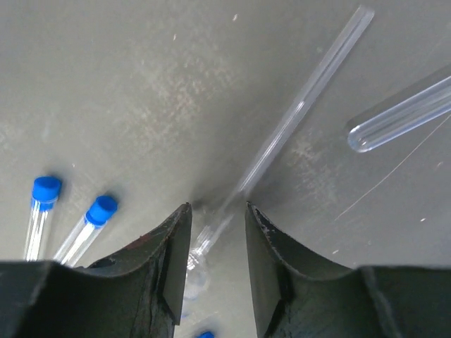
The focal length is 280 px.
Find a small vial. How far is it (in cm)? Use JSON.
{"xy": [47, 186], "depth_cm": 14.7}
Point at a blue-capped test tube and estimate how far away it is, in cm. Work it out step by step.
Position in the image: (88, 228)
Endpoints: (76, 223), (95, 237)
Size in the image = sqrt((95 - 76)^2 + (237 - 223)^2) = 24 px
Real size ≈ 1.4 cm
Depth = focal length * real size / size in the image = 280 * 1.4 / 24 = 16.3 cm
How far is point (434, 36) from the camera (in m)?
0.113
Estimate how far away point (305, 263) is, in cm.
7.2
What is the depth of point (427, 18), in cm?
11.1
